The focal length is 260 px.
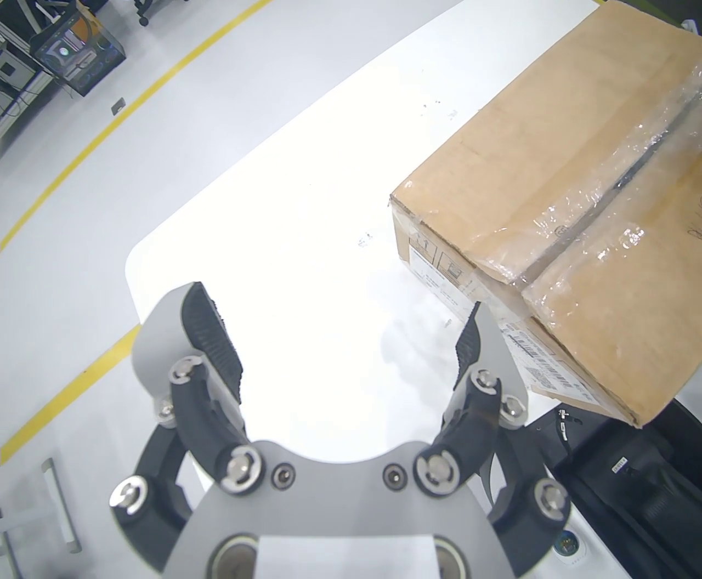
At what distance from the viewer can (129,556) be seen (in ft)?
3.317

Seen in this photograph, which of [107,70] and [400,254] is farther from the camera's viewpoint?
[107,70]

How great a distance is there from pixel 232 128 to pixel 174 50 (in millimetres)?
989

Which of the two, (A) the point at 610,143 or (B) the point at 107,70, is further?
(B) the point at 107,70

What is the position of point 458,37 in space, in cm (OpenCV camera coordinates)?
(20.4, -44.6, 42.4)

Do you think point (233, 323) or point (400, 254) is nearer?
point (400, 254)

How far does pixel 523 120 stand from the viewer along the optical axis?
0.670 ft

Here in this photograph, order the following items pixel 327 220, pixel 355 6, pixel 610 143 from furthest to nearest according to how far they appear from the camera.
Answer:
pixel 355 6 > pixel 327 220 > pixel 610 143

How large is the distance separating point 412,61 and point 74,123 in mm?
2610

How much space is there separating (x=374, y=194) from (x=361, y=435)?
0.347 metres

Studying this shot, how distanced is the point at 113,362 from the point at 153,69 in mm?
1898

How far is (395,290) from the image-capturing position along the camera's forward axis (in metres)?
0.370

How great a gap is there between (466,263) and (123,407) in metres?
1.571

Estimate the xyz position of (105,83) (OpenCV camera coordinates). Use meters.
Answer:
(-1.765, -1.559, 1.757)

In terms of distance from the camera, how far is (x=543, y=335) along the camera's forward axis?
0.580ft

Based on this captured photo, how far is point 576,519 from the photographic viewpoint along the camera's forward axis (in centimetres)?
44.4

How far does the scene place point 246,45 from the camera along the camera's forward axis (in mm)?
1456

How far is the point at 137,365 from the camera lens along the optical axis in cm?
7.9

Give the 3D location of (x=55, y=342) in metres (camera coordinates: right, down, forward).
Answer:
(-1.600, 0.283, 1.348)

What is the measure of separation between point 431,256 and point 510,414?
185 millimetres

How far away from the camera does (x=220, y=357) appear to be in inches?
3.93

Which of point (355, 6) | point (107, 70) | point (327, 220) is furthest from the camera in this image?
point (107, 70)

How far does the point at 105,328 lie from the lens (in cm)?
127.4
